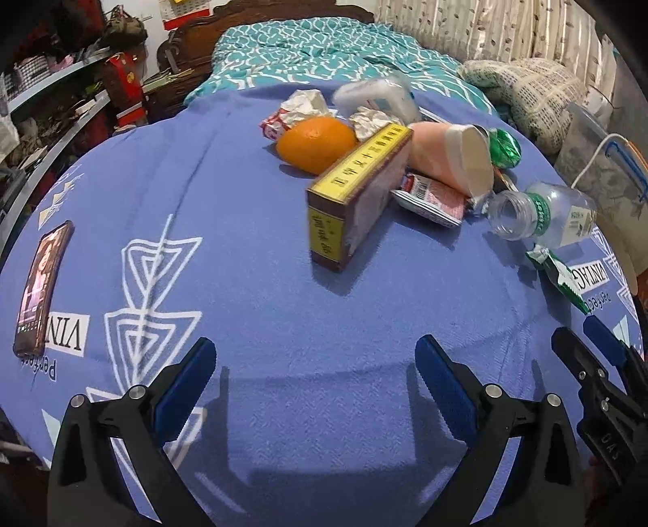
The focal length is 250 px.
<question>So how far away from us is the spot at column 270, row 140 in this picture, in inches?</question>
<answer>Somewhere near 10.5 in.</answer>
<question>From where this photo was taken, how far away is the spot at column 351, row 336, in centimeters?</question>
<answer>Estimated at 14.0 cm.</answer>
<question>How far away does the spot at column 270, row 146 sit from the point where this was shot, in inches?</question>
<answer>Approximately 10.2 in.</answer>
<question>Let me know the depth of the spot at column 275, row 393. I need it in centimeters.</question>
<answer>I'd say 12.2 cm.</answer>
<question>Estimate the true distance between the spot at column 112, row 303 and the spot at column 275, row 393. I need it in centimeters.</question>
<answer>approx 14.3 cm</answer>
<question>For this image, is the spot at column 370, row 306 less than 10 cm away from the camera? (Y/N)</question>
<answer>N</answer>
